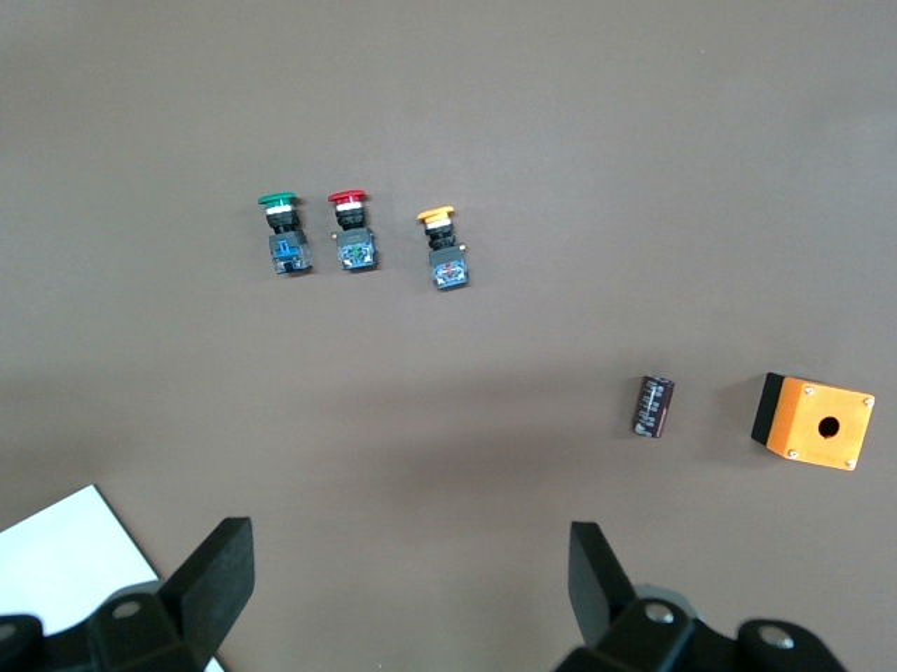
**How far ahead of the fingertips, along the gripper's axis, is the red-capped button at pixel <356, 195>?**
About 406 mm.

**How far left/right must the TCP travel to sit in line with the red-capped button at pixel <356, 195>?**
It comes to 82 mm to the left.

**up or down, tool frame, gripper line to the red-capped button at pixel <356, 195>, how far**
Shift 159 mm up to line up.

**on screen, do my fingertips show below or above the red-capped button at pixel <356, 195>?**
In the image, the fingertips are below the red-capped button at pixel <356, 195>.

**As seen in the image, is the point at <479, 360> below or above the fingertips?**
In the image, the point at <479, 360> is above the fingertips.

